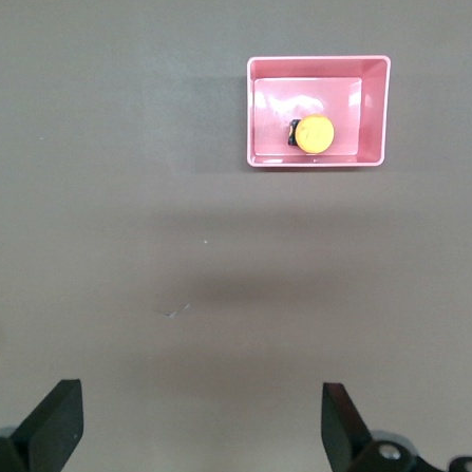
The off-center distance of the yellow button from the gripper centerline is 0.10 meters right.
The distance from the fingertips to the pink tray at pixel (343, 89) is 0.42 meters.
In the wrist view, the vertical jog that puts the tool tip in line with the yellow button is 0.15 meters up.
In the pointing direction, the distance still to close between the jaws and the yellow button is 0.27 meters.
